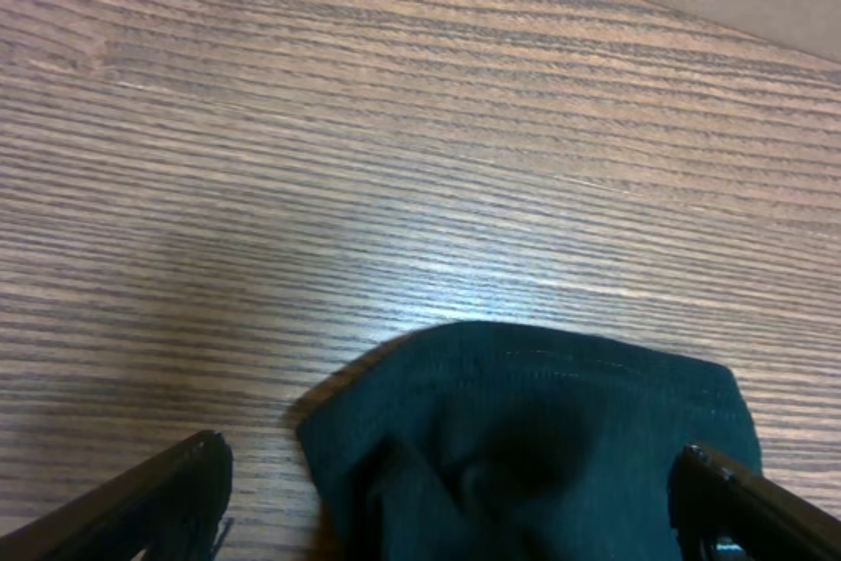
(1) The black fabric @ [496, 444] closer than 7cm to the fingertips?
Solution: yes
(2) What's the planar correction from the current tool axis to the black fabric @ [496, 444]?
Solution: 1.3cm to the right, 3.5cm down
